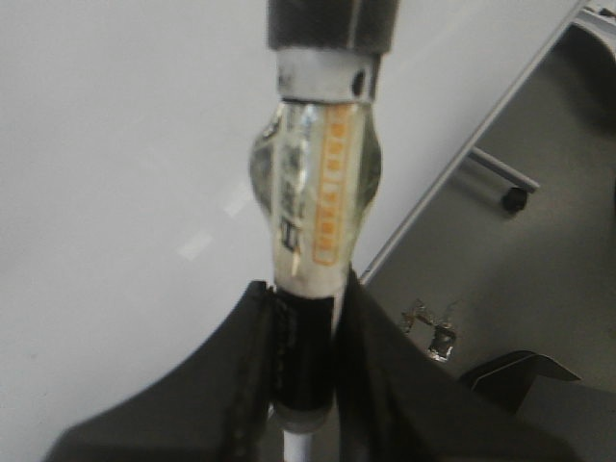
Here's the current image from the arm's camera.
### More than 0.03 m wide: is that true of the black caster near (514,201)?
Yes.

